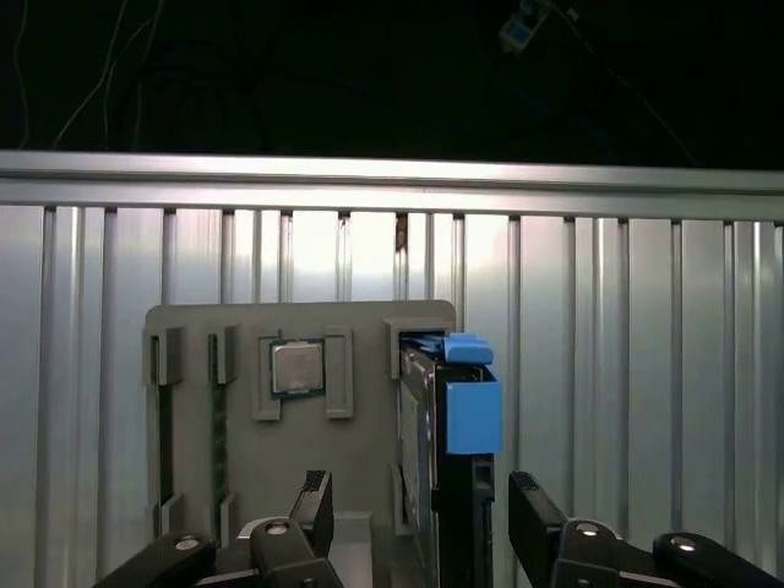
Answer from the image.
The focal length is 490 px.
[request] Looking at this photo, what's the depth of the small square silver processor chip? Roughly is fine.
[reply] Somewhere near 316 millimetres.
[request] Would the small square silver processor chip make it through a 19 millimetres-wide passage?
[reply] no
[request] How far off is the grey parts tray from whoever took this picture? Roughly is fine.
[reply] It's 315 millimetres away.
